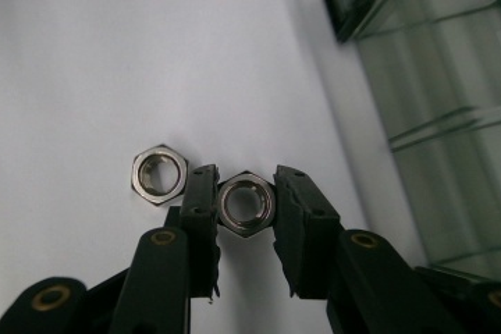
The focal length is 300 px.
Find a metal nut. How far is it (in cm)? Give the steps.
Position in the image: (247, 180)
Opposite edges: (233, 177), (259, 230)
Span in the image = √((259 − 233)² + (230 − 177)²) = 59 px
True span ≈ 1.8 cm
Depth = focal length × true span / span in the image = 300 × 1.8 / 59 = 9.2 cm
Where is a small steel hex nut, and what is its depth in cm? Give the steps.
Position in the image: (160, 155)
Opposite edges: (143, 197), (175, 150)
Span in the image = √((175 − 143)² + (197 − 150)²) = 57 px
True span ≈ 2.1 cm
Depth = focal length × true span / span in the image = 300 × 2.1 / 57 = 11.1 cm
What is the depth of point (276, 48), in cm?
12.8
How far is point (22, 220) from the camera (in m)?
0.121
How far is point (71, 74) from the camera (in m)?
0.129
